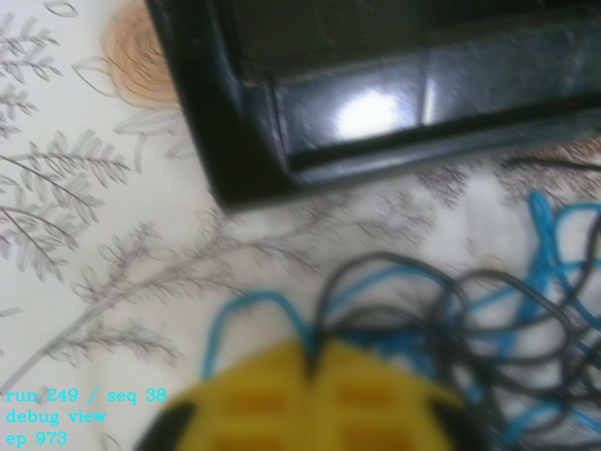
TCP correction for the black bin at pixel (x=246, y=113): left: 11 millimetres, up: 62 millimetres
